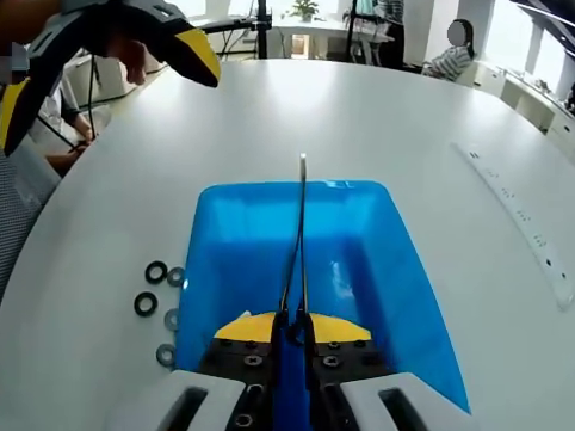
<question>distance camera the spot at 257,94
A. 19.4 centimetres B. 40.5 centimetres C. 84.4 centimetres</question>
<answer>B. 40.5 centimetres</answer>
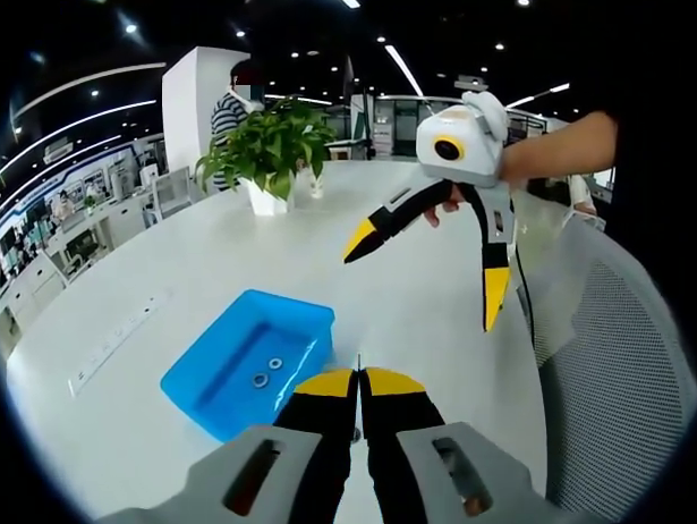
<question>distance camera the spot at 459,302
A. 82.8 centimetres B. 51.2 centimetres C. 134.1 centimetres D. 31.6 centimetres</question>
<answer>D. 31.6 centimetres</answer>
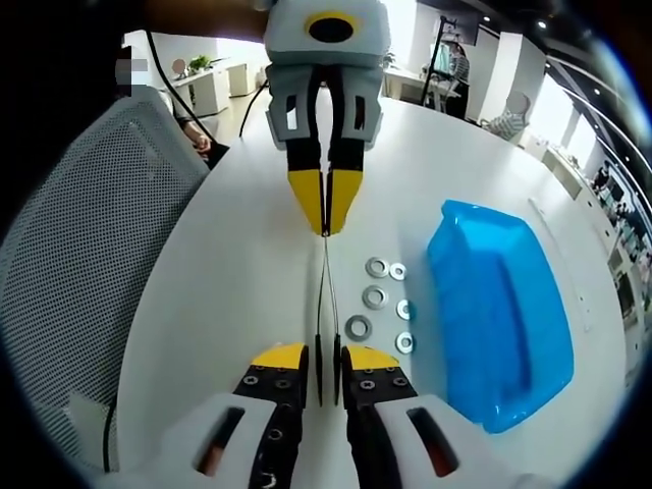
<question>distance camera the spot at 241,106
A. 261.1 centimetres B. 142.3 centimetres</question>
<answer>A. 261.1 centimetres</answer>
